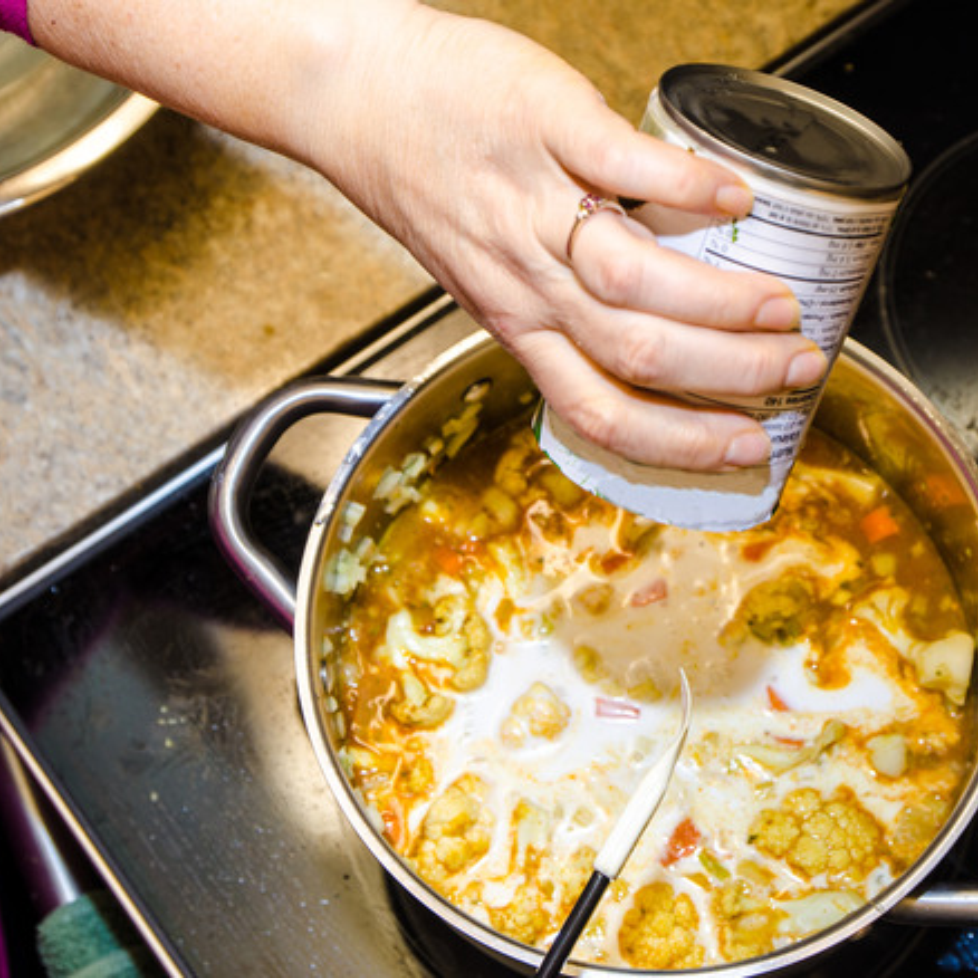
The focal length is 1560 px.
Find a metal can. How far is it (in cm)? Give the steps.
Position in the image: (784, 240)
Edge pixels: (682, 525), (811, 92)
Span in pixels = √((811 − 682)² + (525 − 92)²) = 452 px
Actual span ≈ 12.1 cm
Depth = focal length × actual span / span in pixels = 1560 × 12.1 / 452 = 41.8 cm
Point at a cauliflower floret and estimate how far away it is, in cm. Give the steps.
Position in the image: (820, 836)
Edge pixels: (753, 822), (880, 847)
Span in pixels = √((880 − 753)² + (847 − 822)²) = 129 px
Actual span ≈ 4.6 cm
Depth = focal length × actual span / span in pixels = 1560 × 4.6 / 129 = 55.6 cm
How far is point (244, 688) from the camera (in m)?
0.58
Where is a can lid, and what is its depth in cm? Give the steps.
Position in the image: (784, 130)
Edge pixels: (662, 81), (907, 177)
Span in pixels = √((907 − 662)² + (177 − 81)²) = 263 px
Actual span ≈ 7.2 cm
Depth = focal length × actual span / span in pixels = 1560 × 7.2 / 263 = 42.7 cm
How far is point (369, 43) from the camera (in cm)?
44.4
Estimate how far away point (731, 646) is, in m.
0.58
